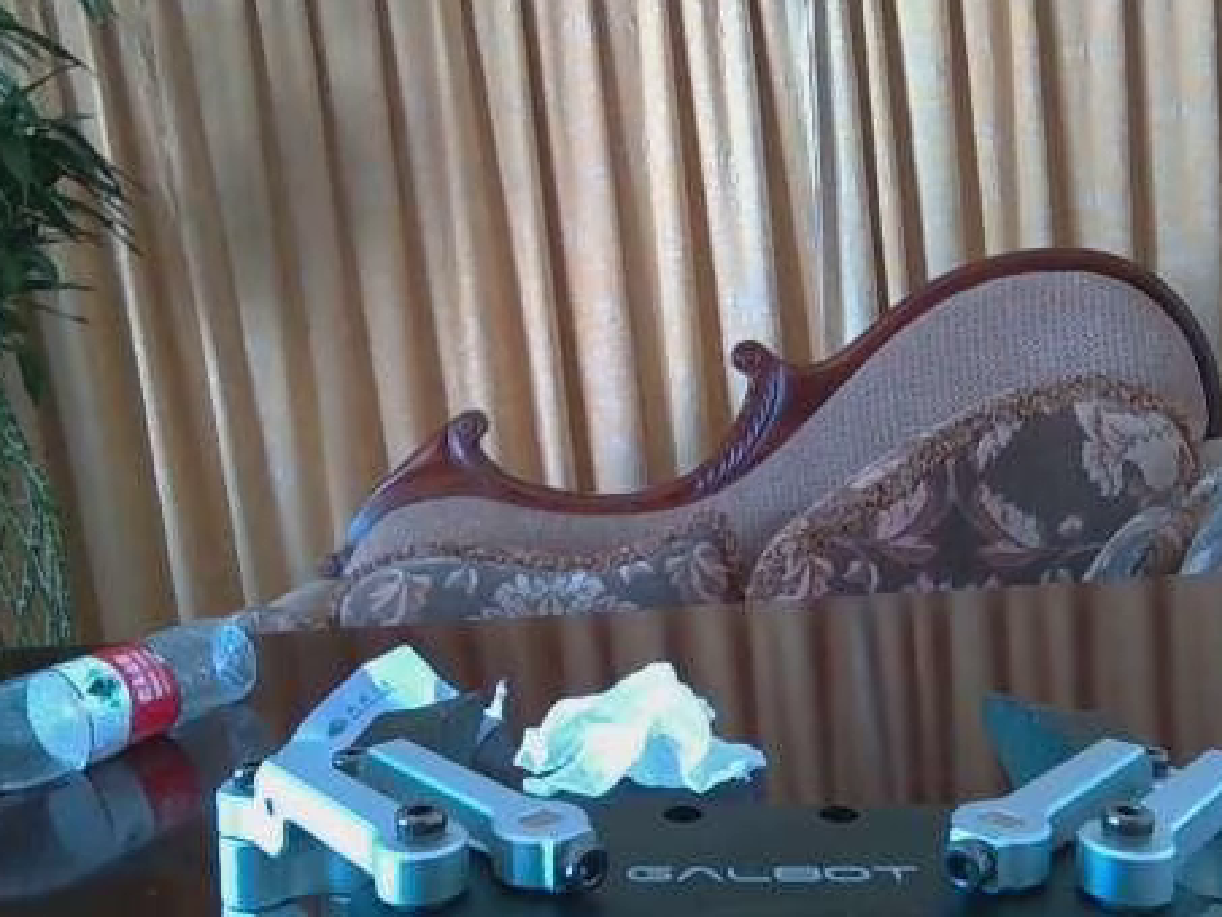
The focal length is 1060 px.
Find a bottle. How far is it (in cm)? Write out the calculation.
Pixel: (39, 726)
Endpoints: (47, 667), (80, 769)
Span in the image = sqrt((80 - 47)**2 + (769 - 667)**2) = 107 px
Actual span ~ 6.2 cm
Depth = focal length * actual span / span in the image = 1060 * 6.2 / 107 = 61.4 cm
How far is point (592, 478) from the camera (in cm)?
262.0
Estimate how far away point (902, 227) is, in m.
2.427
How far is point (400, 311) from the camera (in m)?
2.627
